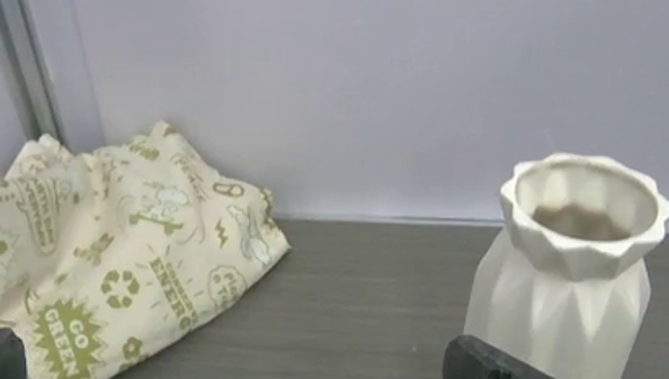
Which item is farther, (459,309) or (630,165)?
(630,165)

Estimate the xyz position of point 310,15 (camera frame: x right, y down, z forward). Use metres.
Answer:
(-0.022, -0.142, 0.597)

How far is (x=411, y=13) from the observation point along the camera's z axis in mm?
594

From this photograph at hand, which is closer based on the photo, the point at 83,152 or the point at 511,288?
the point at 511,288

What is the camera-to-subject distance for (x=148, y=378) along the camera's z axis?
0.532 meters

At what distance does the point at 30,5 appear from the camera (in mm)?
596

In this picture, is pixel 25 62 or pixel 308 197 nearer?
pixel 25 62

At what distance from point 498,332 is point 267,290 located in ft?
0.992

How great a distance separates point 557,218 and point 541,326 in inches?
2.27

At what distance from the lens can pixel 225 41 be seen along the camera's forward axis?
61.3 centimetres

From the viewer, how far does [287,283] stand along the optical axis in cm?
61.9

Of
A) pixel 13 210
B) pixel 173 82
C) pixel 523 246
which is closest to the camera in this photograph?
pixel 523 246

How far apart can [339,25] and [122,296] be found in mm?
283

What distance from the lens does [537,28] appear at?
1.955 feet

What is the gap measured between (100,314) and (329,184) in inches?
10.71

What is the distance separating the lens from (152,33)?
24.08 inches

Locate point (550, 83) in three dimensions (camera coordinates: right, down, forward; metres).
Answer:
(0.177, -0.086, 0.623)

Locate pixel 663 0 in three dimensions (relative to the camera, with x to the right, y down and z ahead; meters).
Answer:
(0.244, -0.140, 0.580)

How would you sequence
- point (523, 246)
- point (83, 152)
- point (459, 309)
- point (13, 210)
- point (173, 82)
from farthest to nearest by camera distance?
point (83, 152)
point (173, 82)
point (459, 309)
point (13, 210)
point (523, 246)

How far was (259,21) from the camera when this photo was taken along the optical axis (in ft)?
1.974

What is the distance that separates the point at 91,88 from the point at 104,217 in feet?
0.468

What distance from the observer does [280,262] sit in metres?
0.640

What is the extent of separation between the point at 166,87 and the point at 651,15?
399 mm
